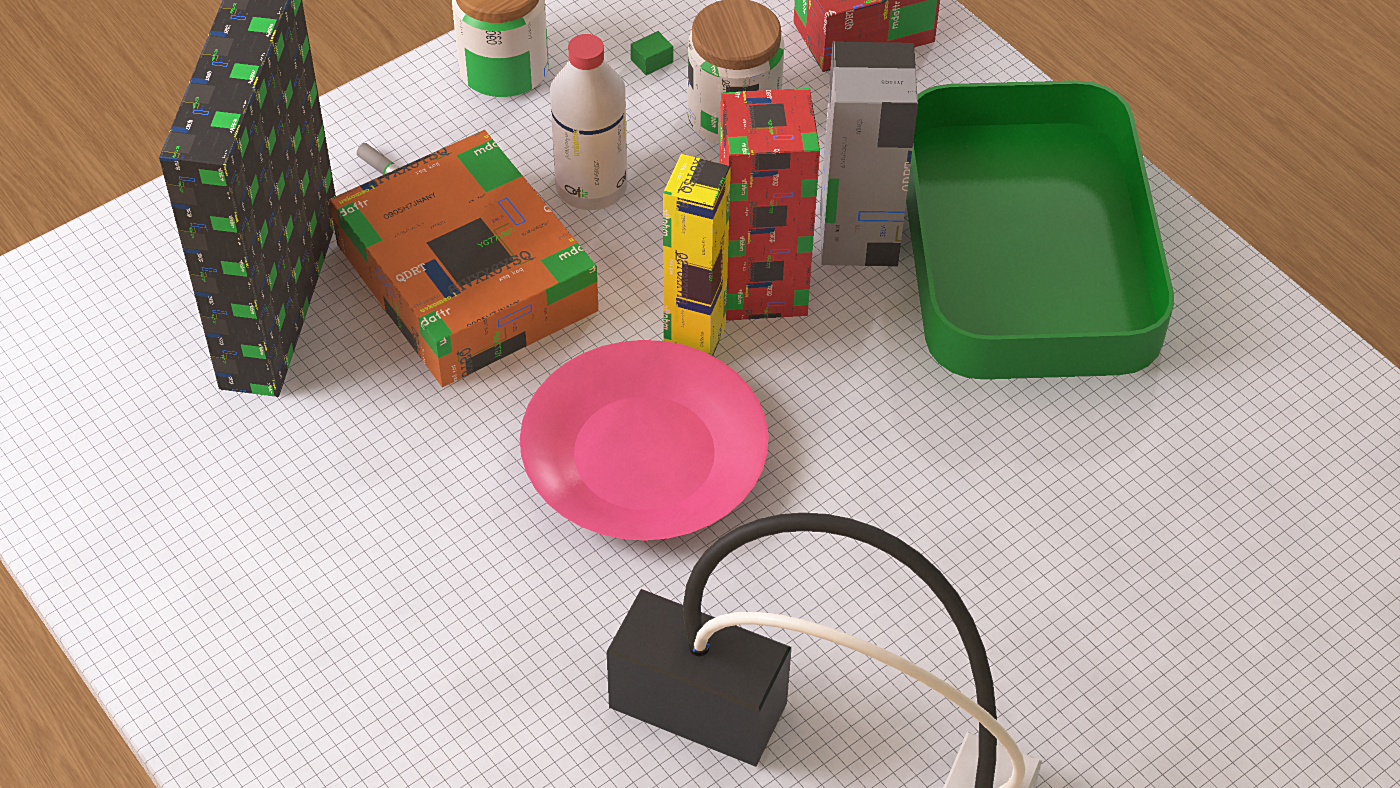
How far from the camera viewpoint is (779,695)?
65.84 inches

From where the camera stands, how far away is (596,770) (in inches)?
66.23

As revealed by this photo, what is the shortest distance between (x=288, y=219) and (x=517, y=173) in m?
0.216

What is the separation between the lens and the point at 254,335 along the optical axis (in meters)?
1.826

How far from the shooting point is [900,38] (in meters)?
2.132

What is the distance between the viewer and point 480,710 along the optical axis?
171.2cm

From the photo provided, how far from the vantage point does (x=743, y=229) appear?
1.852m

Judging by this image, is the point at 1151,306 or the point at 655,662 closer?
the point at 655,662

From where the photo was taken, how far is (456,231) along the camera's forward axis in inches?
75.68

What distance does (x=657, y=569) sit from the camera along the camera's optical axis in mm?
1790

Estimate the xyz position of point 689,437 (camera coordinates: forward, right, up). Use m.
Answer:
(1.864, -0.009, -0.036)

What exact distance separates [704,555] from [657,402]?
0.297m

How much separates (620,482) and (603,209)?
0.300 meters

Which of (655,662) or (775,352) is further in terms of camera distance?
(775,352)

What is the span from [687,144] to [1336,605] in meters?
0.706

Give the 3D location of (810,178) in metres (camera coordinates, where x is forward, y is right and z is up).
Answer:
(1.810, 0.088, 0.172)

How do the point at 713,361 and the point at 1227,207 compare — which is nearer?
the point at 713,361
